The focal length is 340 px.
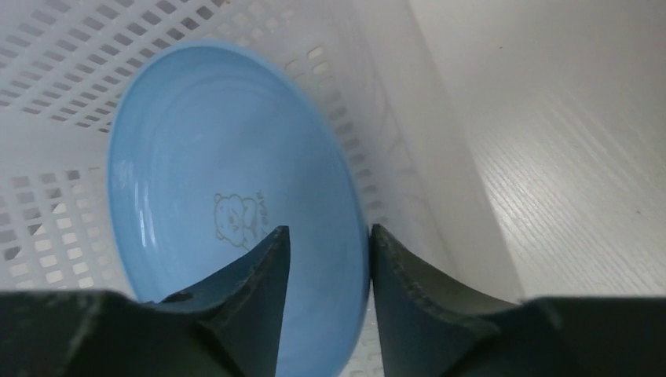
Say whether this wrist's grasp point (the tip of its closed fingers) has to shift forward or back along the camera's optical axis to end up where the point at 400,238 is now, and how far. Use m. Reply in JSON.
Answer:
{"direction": "forward", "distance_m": 0.048}

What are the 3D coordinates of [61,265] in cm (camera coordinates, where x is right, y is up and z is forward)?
(-17.5, -4.7, 21.6)

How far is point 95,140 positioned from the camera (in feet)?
0.75

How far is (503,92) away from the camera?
171 mm

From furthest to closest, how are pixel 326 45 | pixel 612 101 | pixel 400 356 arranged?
pixel 326 45
pixel 612 101
pixel 400 356

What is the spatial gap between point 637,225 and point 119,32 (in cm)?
25.8

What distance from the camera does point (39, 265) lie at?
0.684 ft

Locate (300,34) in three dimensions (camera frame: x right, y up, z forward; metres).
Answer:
(-0.019, 0.091, 0.196)

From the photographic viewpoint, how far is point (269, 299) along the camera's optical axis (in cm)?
9.7

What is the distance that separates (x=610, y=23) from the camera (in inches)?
6.02

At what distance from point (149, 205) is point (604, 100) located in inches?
9.81

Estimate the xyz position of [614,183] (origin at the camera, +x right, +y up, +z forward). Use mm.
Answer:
(133, 4, 159)

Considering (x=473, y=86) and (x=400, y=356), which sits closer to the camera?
(x=400, y=356)

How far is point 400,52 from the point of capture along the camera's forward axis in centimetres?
18.5

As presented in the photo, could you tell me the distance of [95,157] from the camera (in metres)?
0.24

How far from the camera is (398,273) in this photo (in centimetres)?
9.0

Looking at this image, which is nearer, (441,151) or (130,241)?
(441,151)

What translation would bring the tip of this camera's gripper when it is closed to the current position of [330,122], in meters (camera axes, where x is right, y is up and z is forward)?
(-0.001, 0.059, 0.053)

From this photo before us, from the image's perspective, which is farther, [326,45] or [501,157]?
[326,45]

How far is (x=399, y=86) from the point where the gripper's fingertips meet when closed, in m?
0.09

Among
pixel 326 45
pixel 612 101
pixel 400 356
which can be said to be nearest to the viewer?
pixel 400 356

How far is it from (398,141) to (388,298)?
0.372ft

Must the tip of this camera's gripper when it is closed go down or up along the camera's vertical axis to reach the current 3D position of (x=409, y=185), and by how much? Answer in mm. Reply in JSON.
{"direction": "up", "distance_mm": 21}

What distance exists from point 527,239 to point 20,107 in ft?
0.91

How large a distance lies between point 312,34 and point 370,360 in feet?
0.66

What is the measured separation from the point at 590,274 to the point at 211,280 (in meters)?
0.18

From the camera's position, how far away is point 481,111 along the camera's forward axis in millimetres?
175
